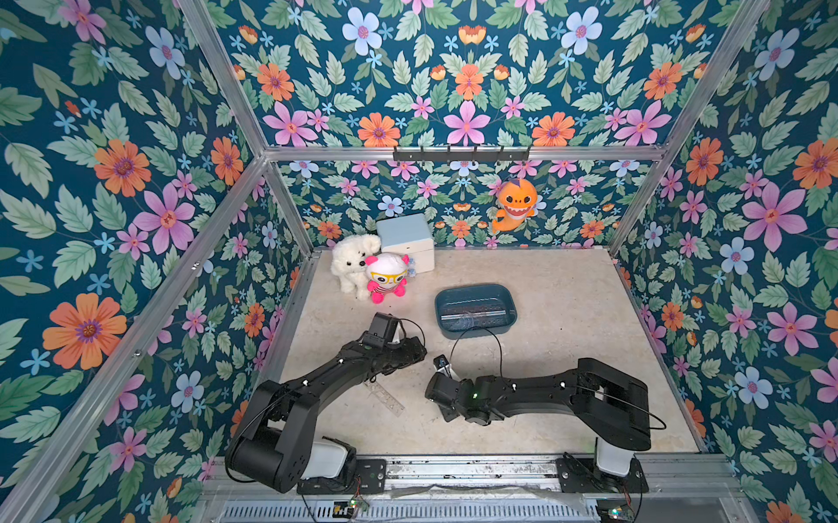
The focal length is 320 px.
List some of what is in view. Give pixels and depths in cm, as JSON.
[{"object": "clear protractor", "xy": [468, 324], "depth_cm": 100.7}, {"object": "teal plastic storage box", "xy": [465, 311], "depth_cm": 104.1}, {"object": "white fluffy plush dog", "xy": [350, 254], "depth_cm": 95.0}, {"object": "pink white plush doll", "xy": [388, 271], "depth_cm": 95.7}, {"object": "white blue storage box", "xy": [410, 236], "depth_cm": 104.5}, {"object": "orange shark plush toy", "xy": [517, 197], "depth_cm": 98.3}]
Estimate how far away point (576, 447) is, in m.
0.793
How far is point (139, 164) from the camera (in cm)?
59.8
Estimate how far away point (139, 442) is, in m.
0.596
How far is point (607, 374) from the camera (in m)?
0.492
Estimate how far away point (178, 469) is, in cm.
68.4
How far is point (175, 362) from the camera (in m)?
0.681
